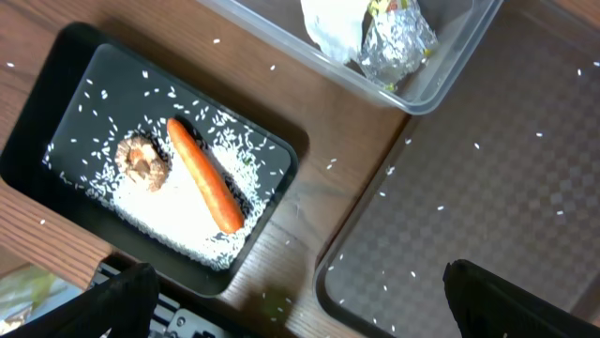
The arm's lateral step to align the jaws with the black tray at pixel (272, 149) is three centimetres to the left.
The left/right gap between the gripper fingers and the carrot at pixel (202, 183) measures eleven centimetres to the left.
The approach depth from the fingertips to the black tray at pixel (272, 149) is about twenty-four centimetres.
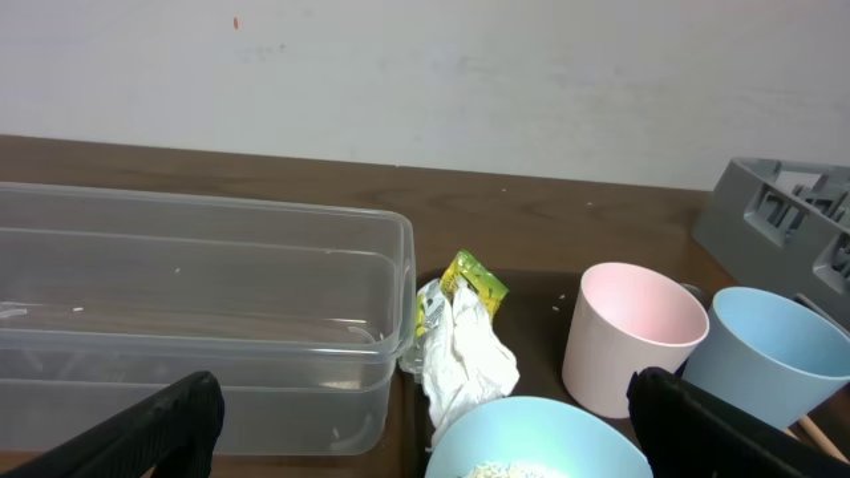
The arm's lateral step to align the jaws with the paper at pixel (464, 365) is two centimetres to the right.
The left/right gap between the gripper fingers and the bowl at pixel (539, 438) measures six centimetres to the right.
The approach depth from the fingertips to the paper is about fourteen centimetres.
